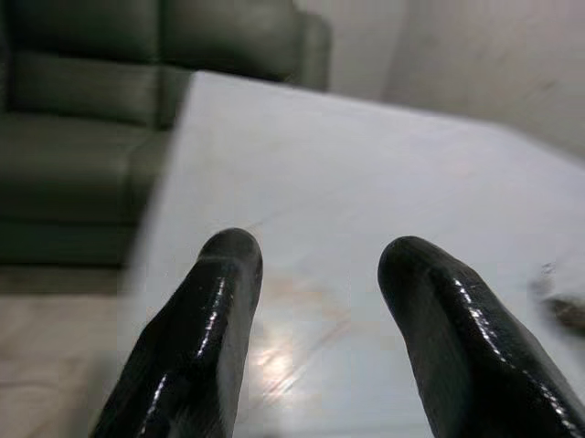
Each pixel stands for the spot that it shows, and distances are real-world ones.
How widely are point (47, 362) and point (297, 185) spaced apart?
87.3cm

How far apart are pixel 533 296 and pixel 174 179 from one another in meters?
0.31

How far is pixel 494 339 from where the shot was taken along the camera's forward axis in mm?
61

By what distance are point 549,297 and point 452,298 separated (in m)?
0.28

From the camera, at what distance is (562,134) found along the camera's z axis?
2.981 ft

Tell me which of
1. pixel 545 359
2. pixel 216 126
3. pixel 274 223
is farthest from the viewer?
pixel 216 126

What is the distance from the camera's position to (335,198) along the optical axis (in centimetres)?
36.9

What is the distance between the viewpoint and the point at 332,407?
6.68 inches

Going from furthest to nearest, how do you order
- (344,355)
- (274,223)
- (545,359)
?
(274,223)
(344,355)
(545,359)

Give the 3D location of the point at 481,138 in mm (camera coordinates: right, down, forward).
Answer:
(406, -181, 809)

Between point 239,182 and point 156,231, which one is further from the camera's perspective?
point 239,182

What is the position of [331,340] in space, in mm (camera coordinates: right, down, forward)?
(19, 67, 206)

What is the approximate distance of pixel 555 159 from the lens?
789 mm

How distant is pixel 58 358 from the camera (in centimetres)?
89.5

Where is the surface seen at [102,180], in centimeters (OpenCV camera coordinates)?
(-48.3, -9.9, 91.2)

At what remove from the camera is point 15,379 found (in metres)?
0.85

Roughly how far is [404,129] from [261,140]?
0.38m

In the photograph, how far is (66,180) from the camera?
0.89 m

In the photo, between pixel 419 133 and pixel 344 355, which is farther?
pixel 419 133

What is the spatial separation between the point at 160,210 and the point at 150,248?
0.169 feet

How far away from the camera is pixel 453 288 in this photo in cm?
7.1

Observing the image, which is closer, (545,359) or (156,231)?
(545,359)
